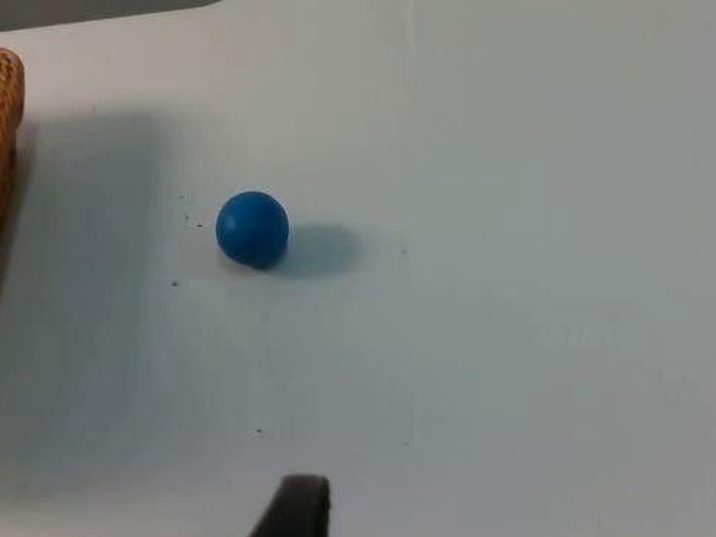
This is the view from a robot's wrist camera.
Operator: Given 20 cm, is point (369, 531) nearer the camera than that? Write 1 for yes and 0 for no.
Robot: 0
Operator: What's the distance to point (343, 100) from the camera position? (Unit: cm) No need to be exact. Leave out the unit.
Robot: 61
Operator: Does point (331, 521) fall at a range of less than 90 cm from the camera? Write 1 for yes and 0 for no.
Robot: 1
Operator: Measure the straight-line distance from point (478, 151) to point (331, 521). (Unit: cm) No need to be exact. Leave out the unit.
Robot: 26
